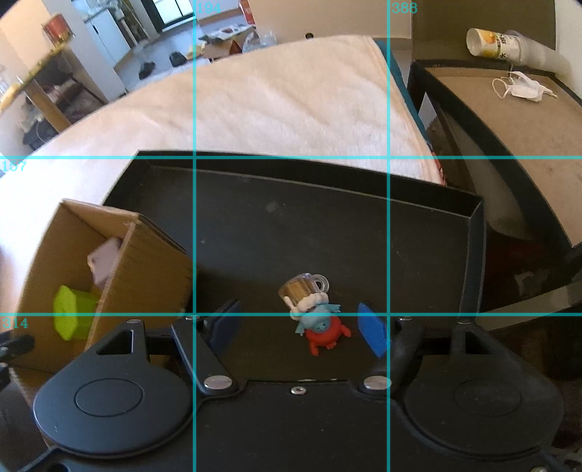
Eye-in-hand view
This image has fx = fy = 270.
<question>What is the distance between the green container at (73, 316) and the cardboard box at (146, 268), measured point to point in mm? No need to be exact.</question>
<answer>128 millimeters</answer>
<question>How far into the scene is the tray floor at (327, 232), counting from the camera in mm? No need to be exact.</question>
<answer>245 millimeters</answer>
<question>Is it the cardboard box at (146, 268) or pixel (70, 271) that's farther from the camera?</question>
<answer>Pixel (70, 271)</answer>
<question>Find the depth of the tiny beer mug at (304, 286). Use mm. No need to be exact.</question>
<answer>208 millimeters</answer>
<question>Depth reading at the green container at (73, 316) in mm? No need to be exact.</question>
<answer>193 millimeters</answer>
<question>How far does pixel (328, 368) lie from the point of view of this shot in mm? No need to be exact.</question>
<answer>194 millimeters</answer>
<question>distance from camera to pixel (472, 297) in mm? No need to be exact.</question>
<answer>175 millimeters</answer>
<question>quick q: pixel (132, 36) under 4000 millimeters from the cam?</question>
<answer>Yes</answer>
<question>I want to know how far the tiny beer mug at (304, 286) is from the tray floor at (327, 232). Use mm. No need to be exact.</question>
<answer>61 millimeters</answer>
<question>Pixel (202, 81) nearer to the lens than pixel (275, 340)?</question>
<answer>No</answer>
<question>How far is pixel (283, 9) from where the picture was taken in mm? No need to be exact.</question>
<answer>1024 millimeters</answer>
